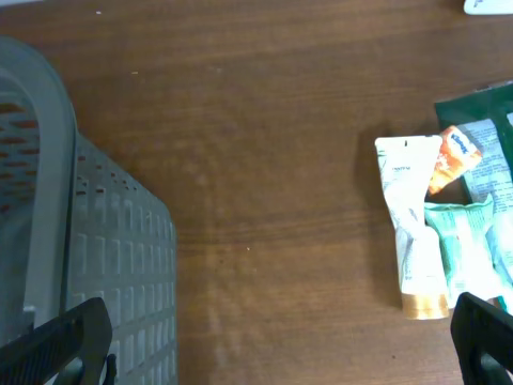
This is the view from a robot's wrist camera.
Q1. From where this photo was taken, how far away is the orange packet located at (459, 159)? Give it in inches.
A1. 16.1

Q2. Teleop check — nudging the hand 1.8 inches forward, would it still be short of the grey slotted plastic basket located at (58, 235)?
A2. yep

Q3. does the tool need to go right to center on the orange packet located at (459, 159)
A3. yep

Q4. The gripper must shift which way to line up with the grey slotted plastic basket located at (58, 235), left or right?
A4. left

